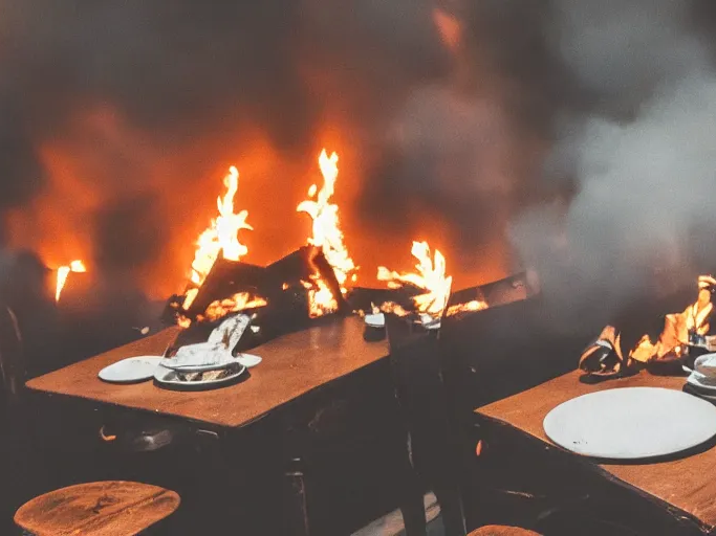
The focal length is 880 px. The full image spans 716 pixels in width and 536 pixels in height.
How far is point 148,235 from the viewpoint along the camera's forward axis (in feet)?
16.7

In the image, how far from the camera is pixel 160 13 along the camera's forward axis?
501cm

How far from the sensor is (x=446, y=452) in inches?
110

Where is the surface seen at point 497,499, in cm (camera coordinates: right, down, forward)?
(47, 79, 303)

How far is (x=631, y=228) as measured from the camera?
4739mm

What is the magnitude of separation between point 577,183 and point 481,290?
173 centimetres

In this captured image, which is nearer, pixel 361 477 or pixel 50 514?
pixel 50 514

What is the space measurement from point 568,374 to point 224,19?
329 cm

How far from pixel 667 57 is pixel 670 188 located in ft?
2.15

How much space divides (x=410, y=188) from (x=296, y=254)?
1.51 m

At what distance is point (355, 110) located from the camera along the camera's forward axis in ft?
18.0

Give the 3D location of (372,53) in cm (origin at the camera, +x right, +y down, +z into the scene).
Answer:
(9, -131, 539)

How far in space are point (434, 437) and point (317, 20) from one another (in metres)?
3.35

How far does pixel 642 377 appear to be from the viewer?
2.78 metres

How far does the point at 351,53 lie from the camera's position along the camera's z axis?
17.8ft

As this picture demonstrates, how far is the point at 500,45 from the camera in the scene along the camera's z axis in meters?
5.05

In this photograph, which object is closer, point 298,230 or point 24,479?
point 24,479

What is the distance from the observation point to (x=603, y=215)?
15.8ft

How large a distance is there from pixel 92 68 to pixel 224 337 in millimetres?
2132

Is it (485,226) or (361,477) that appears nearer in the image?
(361,477)

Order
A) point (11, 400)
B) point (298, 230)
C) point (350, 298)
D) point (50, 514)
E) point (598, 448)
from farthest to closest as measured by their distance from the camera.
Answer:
point (298, 230), point (350, 298), point (11, 400), point (50, 514), point (598, 448)

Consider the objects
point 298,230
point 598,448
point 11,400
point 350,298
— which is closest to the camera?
point 598,448

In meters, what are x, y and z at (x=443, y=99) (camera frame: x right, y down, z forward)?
(0.51, -1.00, 5.28)
